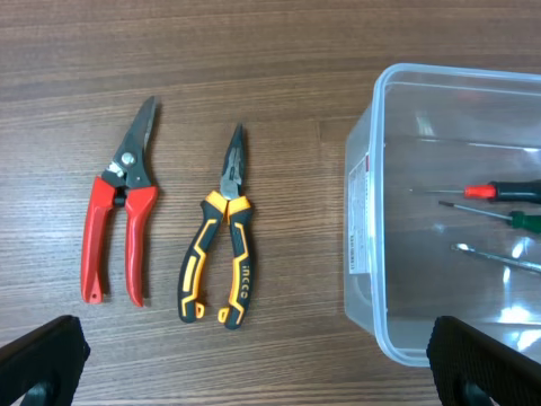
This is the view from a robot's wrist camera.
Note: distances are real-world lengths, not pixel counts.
distance from pixel (210, 237) to pixel (95, 54) is roughly 19.4 cm
In camera coordinates, pixel (95, 54) has a depth of 31.8 cm.
The distance between the camera and pixel (30, 114) comes out to 30.3 cm.
The depth at pixel (420, 201) is 32.5 cm.
The distance between the lens and pixel (210, 237) is 28.4 cm.
Between pixel (531, 64) and pixel (247, 334), the object deeper in the scene is pixel (531, 64).
Measured from the camera, pixel (257, 185) is 31.2 cm away.
